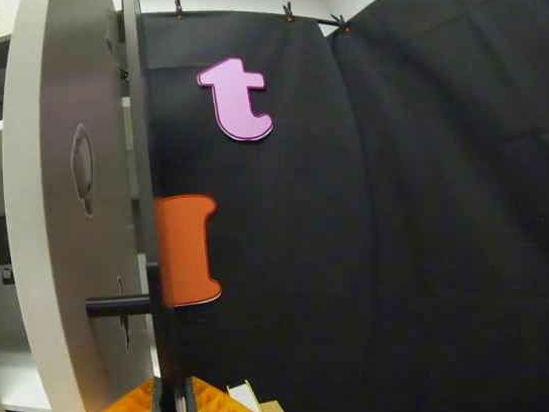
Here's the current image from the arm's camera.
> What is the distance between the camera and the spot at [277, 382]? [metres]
0.490 m.
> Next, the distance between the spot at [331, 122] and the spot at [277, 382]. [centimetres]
52.9 cm.
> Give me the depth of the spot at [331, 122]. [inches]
22.9 in.
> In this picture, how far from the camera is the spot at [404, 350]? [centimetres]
51.9 cm.
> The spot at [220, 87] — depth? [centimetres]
51.1 cm.
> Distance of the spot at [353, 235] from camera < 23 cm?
No.
